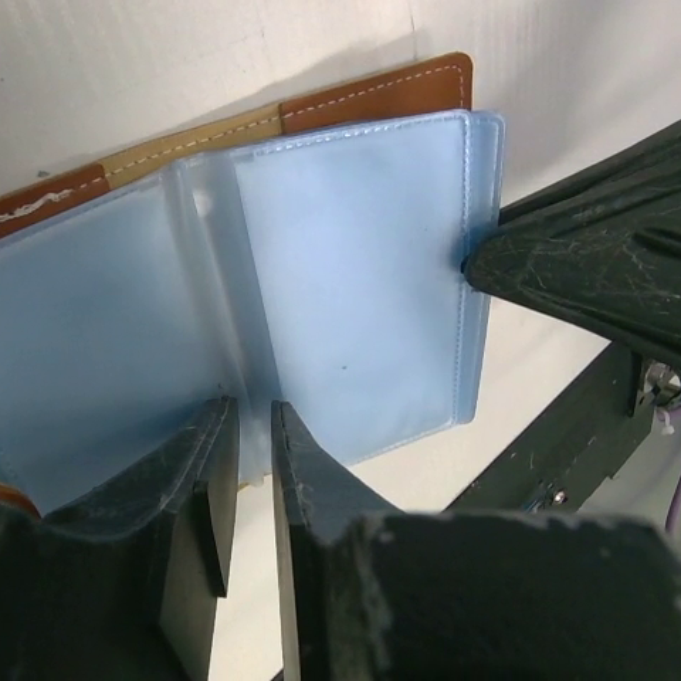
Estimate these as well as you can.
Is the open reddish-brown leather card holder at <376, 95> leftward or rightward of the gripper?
right

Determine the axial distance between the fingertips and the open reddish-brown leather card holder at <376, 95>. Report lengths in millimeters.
60 mm

